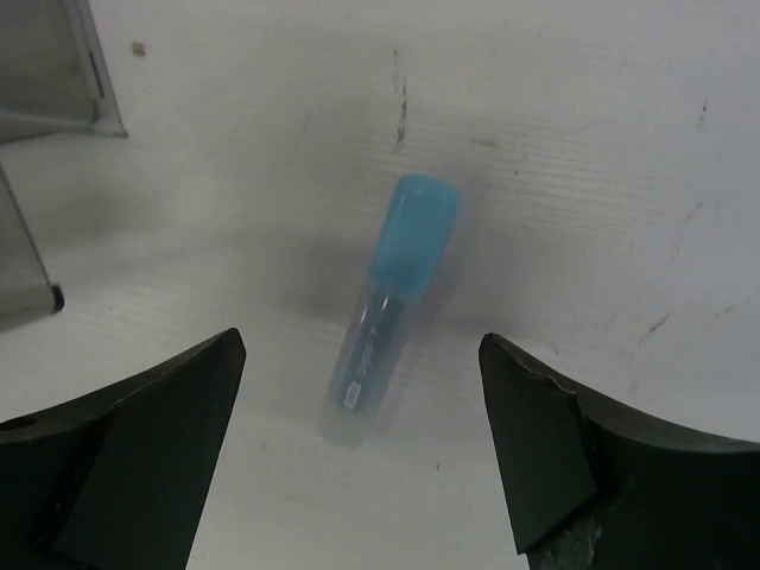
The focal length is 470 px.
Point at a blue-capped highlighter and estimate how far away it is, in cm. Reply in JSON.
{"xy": [423, 204], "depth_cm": 16.5}
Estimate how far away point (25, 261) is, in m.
0.216
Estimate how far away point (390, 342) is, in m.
0.187
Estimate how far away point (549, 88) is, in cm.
16.5
